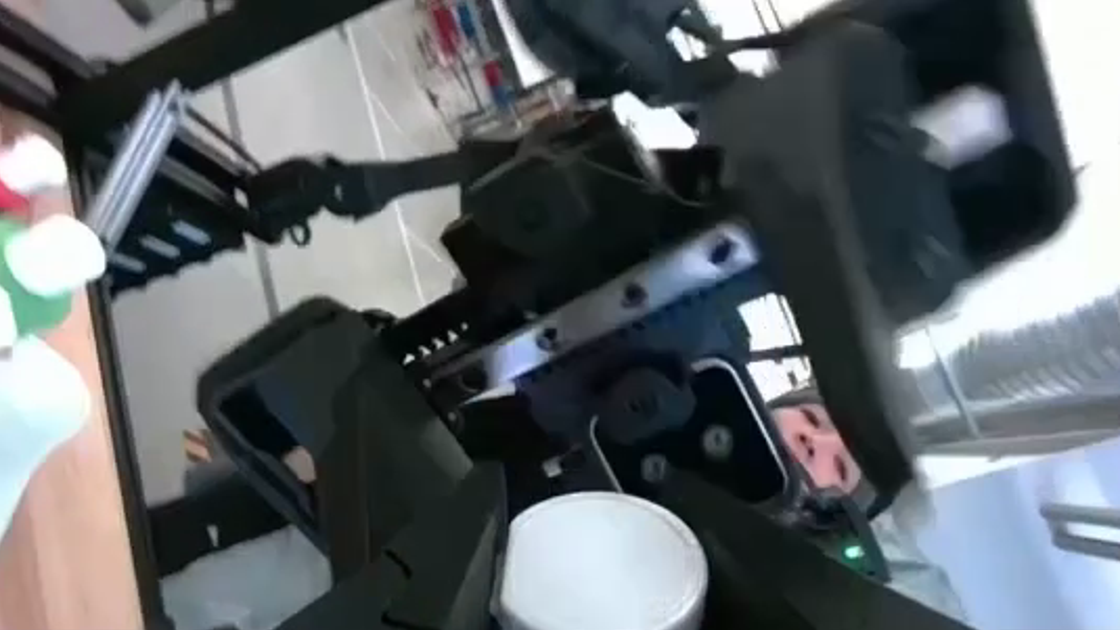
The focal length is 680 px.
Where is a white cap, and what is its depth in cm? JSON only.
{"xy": [51, 254], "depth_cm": 27.7}
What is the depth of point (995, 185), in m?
0.14
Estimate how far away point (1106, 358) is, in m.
2.77
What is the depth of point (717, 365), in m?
0.17
